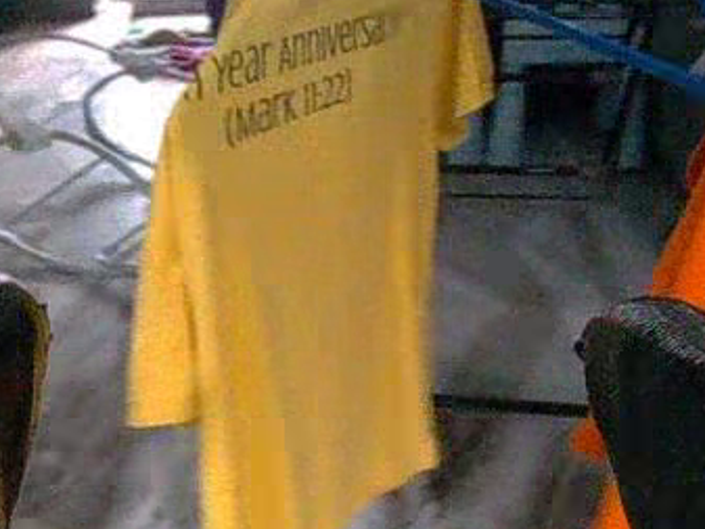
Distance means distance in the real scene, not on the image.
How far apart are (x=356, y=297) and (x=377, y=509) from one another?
1.486 ft

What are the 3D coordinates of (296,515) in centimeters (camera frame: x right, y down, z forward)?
(-4.9, 21.5, 71.8)

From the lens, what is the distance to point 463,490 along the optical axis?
1.096 meters

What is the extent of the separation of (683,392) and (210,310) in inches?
19.10

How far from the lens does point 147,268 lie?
0.546 metres

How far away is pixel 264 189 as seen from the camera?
574mm

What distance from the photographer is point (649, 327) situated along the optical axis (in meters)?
0.095

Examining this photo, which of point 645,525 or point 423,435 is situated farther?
point 423,435

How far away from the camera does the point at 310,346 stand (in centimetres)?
67.5

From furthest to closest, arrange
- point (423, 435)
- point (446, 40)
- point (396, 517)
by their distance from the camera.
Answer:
point (396, 517) > point (423, 435) > point (446, 40)

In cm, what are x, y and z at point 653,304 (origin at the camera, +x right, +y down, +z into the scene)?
(3.4, 0.5, 10.2)

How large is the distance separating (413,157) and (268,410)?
0.248m

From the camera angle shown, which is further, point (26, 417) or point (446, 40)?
point (446, 40)

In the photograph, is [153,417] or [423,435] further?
[423,435]

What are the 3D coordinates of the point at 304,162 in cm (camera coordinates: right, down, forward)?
(-3.5, -7.1, 60.6)

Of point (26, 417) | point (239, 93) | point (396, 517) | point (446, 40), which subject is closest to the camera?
point (26, 417)

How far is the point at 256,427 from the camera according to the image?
638mm

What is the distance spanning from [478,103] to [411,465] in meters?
0.371

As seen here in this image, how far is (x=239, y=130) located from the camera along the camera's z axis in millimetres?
544

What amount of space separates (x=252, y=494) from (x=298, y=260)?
0.191m

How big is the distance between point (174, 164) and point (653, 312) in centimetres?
44.4

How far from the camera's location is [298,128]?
1.940ft

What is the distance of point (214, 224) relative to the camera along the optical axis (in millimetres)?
541
